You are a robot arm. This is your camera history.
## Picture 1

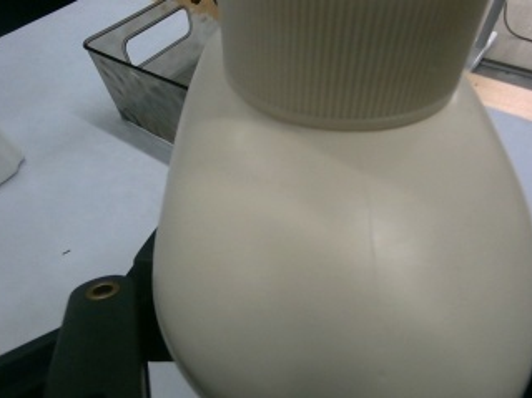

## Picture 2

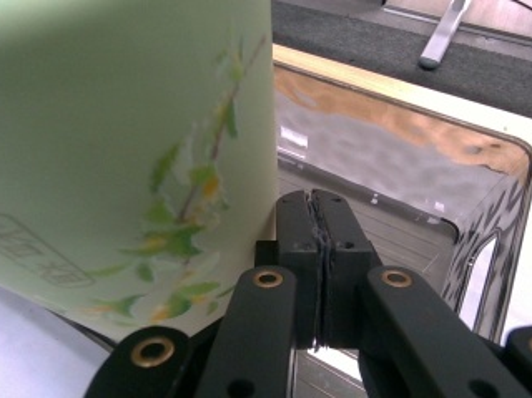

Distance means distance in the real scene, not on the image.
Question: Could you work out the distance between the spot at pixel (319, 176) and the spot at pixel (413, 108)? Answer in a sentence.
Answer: My estimate is 0.082 m.

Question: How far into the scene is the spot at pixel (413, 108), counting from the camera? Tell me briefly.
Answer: Estimated at 0.172 m.

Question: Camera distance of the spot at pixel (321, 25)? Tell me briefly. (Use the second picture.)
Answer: 1.407 m or so.

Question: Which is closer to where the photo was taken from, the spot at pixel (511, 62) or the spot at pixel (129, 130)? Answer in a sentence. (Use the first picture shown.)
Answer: It looks like the spot at pixel (129, 130) is nearer.

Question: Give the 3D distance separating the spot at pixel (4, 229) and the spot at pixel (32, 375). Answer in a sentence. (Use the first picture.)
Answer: The distance is about 0.255 m.

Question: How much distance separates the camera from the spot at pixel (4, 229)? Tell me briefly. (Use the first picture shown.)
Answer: Depth: 0.282 m.

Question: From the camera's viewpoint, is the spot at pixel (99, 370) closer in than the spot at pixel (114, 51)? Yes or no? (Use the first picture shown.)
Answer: Yes

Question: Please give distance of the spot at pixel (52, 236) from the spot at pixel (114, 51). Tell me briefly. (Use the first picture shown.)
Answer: Close to 0.166 m.

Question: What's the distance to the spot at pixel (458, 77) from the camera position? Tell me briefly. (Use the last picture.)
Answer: Roughly 1.198 m from the viewpoint.

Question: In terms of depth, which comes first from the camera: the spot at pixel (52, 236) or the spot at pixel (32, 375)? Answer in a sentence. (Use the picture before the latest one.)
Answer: It looks like the spot at pixel (32, 375) is nearer.

